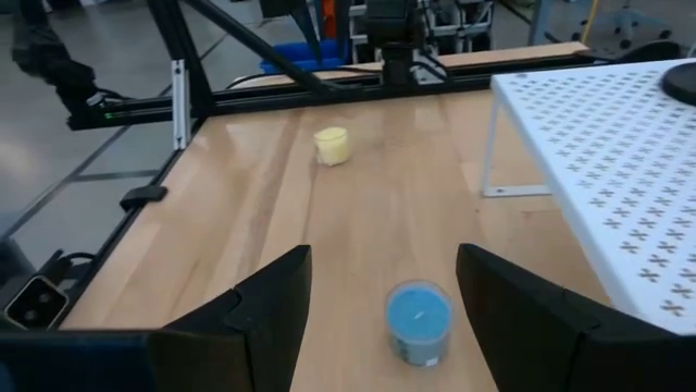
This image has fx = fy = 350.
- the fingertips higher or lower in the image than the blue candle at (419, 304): higher
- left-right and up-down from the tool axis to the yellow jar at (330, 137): 1.5 inches to the left; 1.4 inches down
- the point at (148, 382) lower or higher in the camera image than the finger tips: lower
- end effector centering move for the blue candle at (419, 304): 1.7 inches to the right; 4.5 inches down
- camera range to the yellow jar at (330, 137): 18.8 inches
